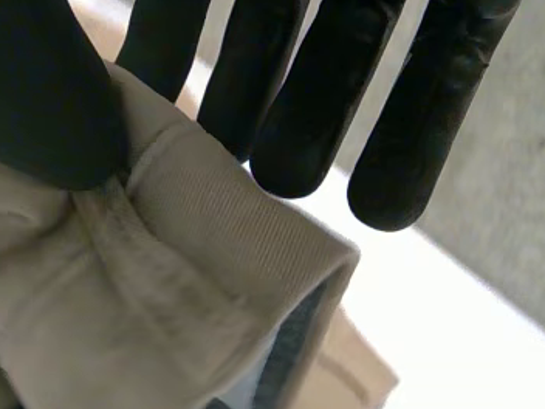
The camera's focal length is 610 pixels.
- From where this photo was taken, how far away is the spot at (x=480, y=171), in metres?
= 0.692
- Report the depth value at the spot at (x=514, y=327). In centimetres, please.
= 64.1
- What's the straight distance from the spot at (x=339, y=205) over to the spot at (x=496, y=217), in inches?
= 6.5
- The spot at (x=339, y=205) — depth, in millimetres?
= 695
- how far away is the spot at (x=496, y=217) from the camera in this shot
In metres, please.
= 0.687
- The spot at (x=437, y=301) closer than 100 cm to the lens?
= Yes.
